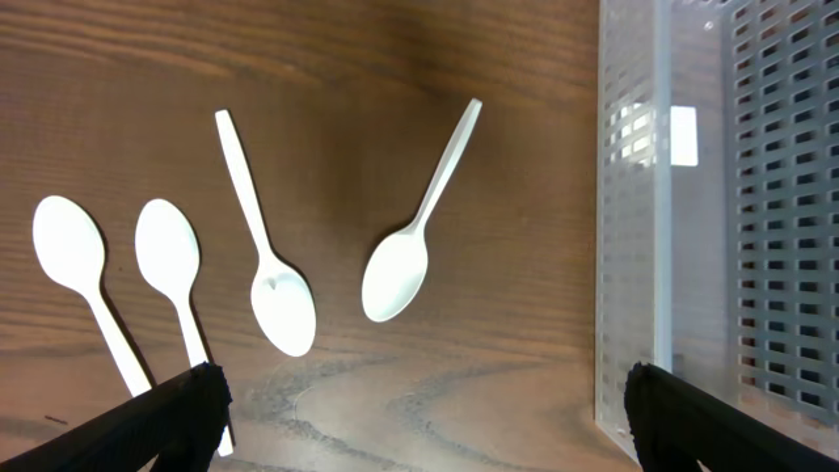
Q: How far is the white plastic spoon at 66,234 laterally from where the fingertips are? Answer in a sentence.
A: The left-right offset of the white plastic spoon at 66,234 with respect to the end effector is 0.227 m left.
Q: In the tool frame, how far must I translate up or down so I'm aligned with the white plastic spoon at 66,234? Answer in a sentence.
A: The gripper's vertical error to the white plastic spoon at 66,234, expressed in its own frame, is 0.044 m down.
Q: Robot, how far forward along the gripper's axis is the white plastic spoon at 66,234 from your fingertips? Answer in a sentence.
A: To be level with the white plastic spoon at 66,234, the gripper must still advance 0.170 m.
